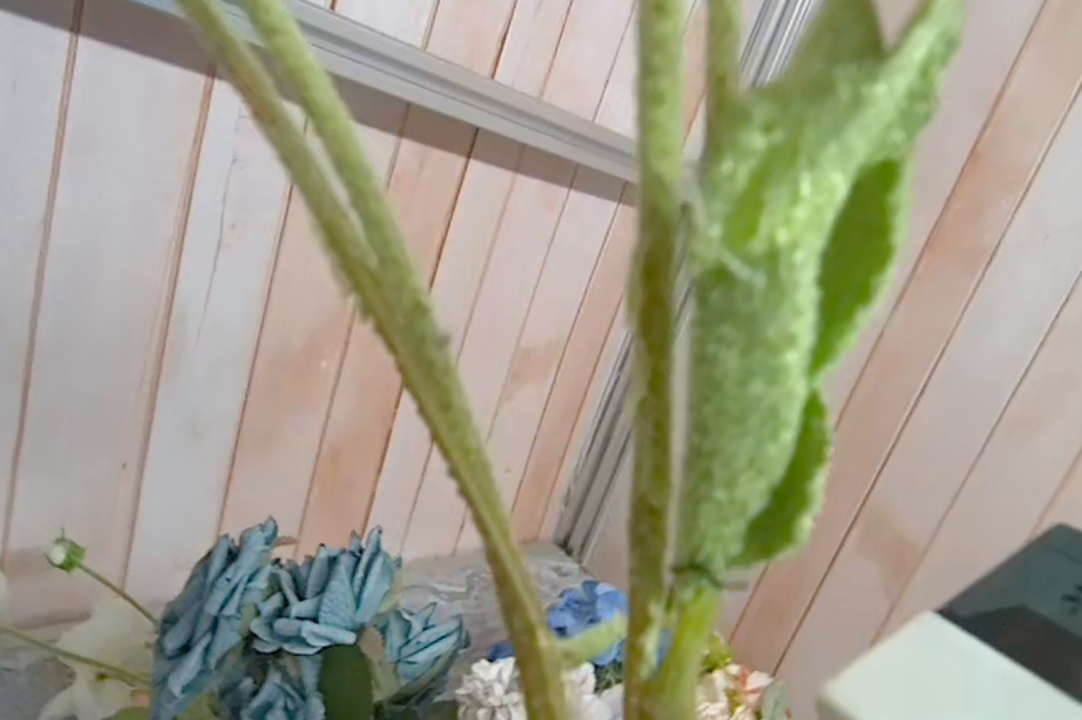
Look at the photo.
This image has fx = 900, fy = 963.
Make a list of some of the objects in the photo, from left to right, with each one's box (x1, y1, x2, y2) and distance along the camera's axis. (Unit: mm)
1. blue artificial flower: [251, 531, 399, 655]; 429 mm
2. blue artificial flower: [379, 607, 468, 697]; 469 mm

